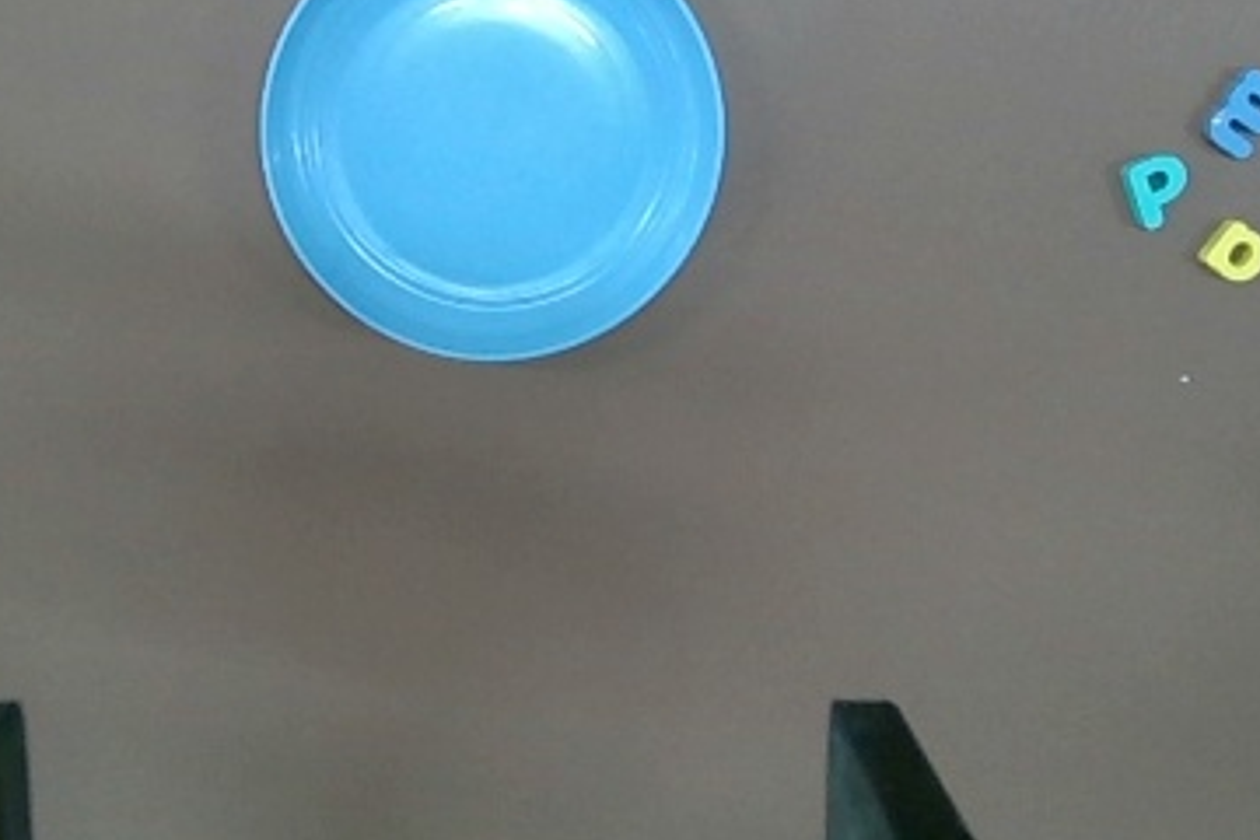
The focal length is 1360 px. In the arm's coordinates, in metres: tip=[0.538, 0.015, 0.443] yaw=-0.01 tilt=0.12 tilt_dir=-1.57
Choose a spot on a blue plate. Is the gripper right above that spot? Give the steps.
Blue plate: at (495, 99)
Going straight down, the gripper lands at: (492, 157)
Offset right in the picture ≈ 0.002 m
Offset up in the picture ≈ 0.025 m
Picture right, in the arm's axes = (cos(yaw), sin(yaw)) = (cos(-0.01), sin(-0.01)) = (1.000, -0.010)
Picture up, in the arm's axes = (-sin(yaw), cos(yaw)) = (0.010, 1.000)
Move = offset right * picture right + offset up * picture up = 0.002 * (1.000, -0.010) + 0.025 * (0.010, 1.000) = (0.002, 0.025) m
New position = tip + move = (0.538, 0.015) + (0.002, 0.025) = (0.540, 0.040) m
Distance to move = sqrt(0.002^2 + 0.025^2) = 0.025 m
Lined up (within 0.02 m)? 0.025 >= 0.02, so no
